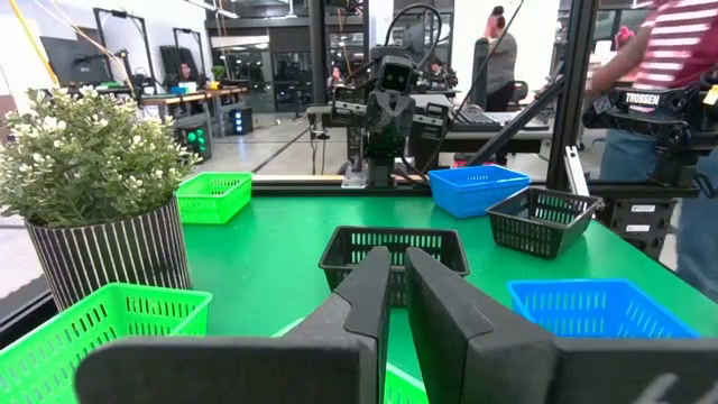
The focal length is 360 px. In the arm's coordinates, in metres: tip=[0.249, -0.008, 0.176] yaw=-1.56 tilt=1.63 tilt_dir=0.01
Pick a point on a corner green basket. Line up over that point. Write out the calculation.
Corner green basket: at (126, 310)
Going straight down, the gripper lands: below the image
Error right in the image ≈ -0.235 m
Error up in the image ≈ 0.194 m
Image right, in the arm's axes = (cos(yaw), sin(yaw)) = (cos(-1.56), sin(-1.56)) = (0.011, -1.000)
Image up, in the arm's axes = (-sin(yaw), cos(yaw)) = (1.000, 0.011)
Move = error right · image right + error up · image up = -0.235 · (0.011, -1.000) + 0.194 · (1.000, 0.011) = (0.191, 0.237) m
New position = tip + move = (0.249, -0.008) + (0.191, 0.237) = (0.440, 0.229) m
Distance to move = √(0.191² + 0.237²) = 0.304 m
Lined up before the move (within 0.02 m)? 0.304 ≥ 0.02, so no
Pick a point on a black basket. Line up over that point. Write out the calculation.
Black basket: at (352, 241)
Going straight down, the gripper lands: below the image
Error right in the image ≈ -0.027 m
Error up in the image ≈ 0.340 m
Image right, in the arm's axes = (cos(yaw), sin(yaw)) = (cos(-1.56), sin(-1.56)) = (0.011, -1.000)
Image up, in the arm's axes = (-sin(yaw), cos(yaw)) = (1.000, 0.011)
Move = error right · image right + error up · image up = -0.027 · (0.011, -1.000) + 0.340 · (1.000, 0.011) = (0.340, 0.031) m
New position = tip + move = (0.249, -0.008) + (0.340, 0.031) = (0.589, 0.023) m
Distance to move = √(0.340² + 0.031²) = 0.341 m
Lined up before the move (within 0.02 m)? 0.341 ≥ 0.02, so no
